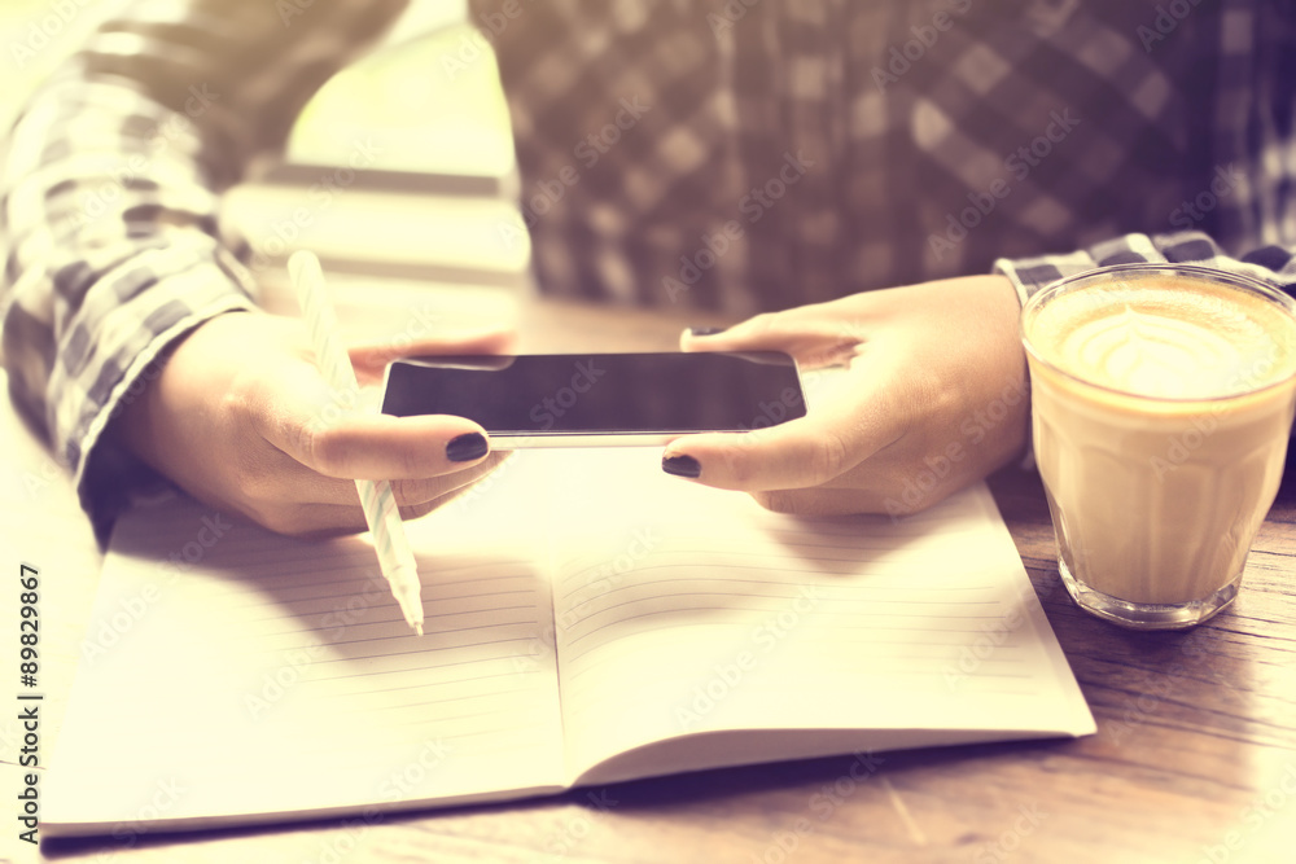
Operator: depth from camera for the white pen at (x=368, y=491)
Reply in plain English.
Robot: The z-distance from the camera to the white pen at (x=368, y=491) is 41.7 centimetres.
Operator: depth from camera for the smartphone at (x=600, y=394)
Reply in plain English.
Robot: The z-distance from the camera to the smartphone at (x=600, y=394) is 43.8 centimetres.
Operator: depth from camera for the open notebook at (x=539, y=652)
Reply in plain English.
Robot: The z-distance from the camera to the open notebook at (x=539, y=652) is 40.6 centimetres.
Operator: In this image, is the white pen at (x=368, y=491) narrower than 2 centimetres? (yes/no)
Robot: Yes
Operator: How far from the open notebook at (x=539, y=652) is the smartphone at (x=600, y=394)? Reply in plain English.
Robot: The distance from the smartphone at (x=600, y=394) to the open notebook at (x=539, y=652) is 8.6 centimetres.
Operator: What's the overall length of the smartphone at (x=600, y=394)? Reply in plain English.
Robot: The true length of the smartphone at (x=600, y=394), not its pixel size, is 13.6 centimetres.
